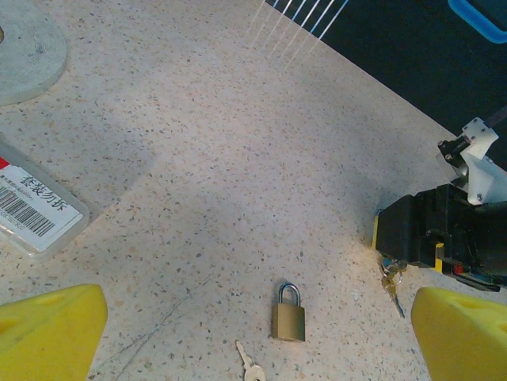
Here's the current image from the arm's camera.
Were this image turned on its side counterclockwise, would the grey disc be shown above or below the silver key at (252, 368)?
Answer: below
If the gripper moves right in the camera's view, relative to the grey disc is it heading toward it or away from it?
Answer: away from it
